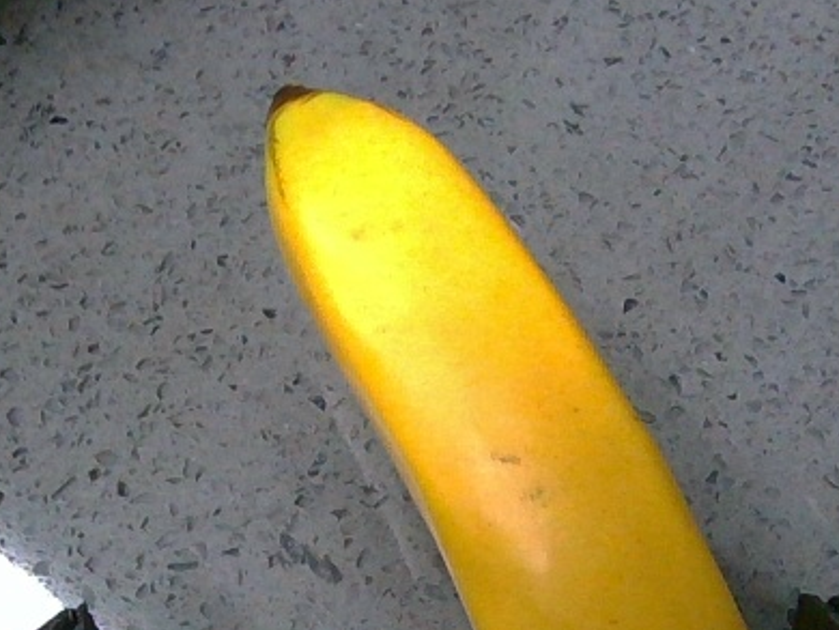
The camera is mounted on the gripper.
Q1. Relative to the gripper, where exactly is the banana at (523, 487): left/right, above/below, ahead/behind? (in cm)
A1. Right 1.3 centimeters, then up 1.1 centimeters, then forward 1.3 centimeters

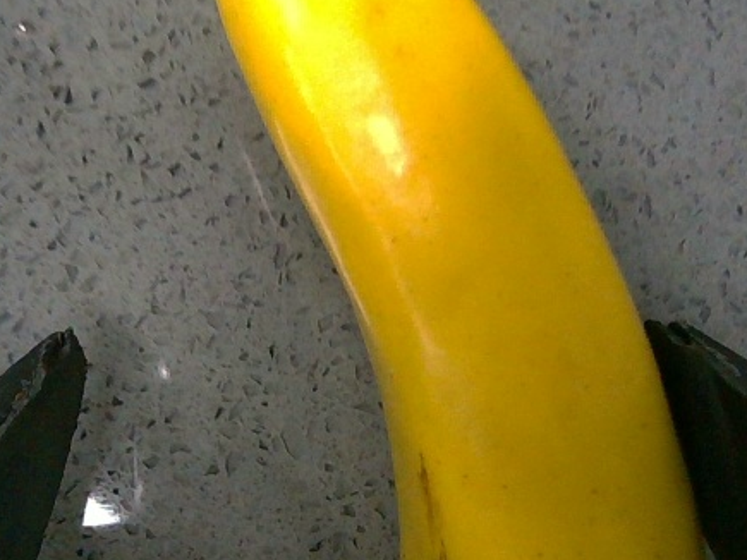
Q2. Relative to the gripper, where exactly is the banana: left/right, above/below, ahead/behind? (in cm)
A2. Right 1.0 centimeters, then up 2.3 centimeters, then back 0.2 centimeters

